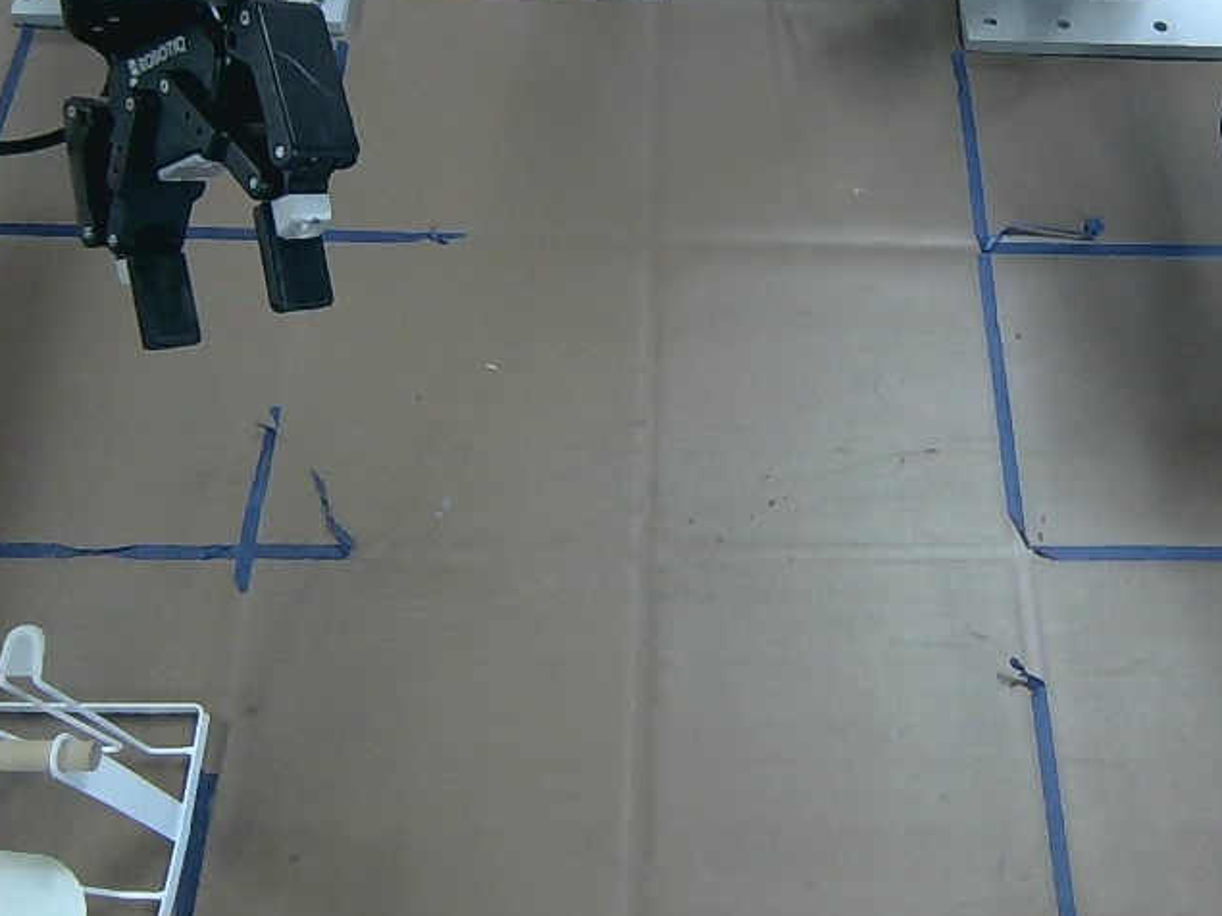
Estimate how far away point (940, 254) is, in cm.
98.3
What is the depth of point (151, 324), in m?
0.523
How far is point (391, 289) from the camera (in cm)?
94.2
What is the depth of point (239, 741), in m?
0.783
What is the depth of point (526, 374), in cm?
91.2
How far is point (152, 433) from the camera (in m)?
0.876
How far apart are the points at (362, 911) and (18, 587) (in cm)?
30.1
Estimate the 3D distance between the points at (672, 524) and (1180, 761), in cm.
34.1
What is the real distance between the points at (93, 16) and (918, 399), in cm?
58.2
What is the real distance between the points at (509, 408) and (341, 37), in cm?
35.8
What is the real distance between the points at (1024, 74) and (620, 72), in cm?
32.1
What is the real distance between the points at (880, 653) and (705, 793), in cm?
13.7
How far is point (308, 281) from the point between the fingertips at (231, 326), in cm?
5.6
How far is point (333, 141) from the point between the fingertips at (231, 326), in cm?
8.9
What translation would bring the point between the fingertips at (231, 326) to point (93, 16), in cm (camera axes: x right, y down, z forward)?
-3.9, -10.9, -2.6
